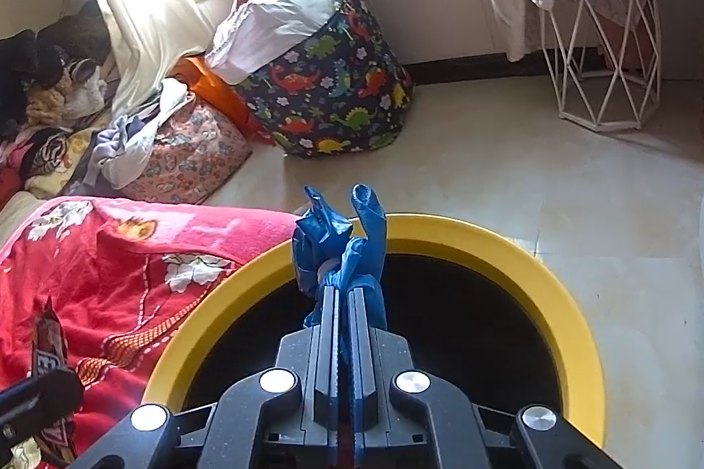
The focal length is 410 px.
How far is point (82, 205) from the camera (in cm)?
62.0
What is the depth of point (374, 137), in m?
1.296
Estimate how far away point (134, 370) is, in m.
0.290
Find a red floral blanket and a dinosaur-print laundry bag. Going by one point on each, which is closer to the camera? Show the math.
Red floral blanket: pixel (121, 271), depth ≈ 40.4 cm
Dinosaur-print laundry bag: pixel (339, 91), depth ≈ 118.0 cm
Compare the depths: 40.4 < 118.0
Closer: red floral blanket
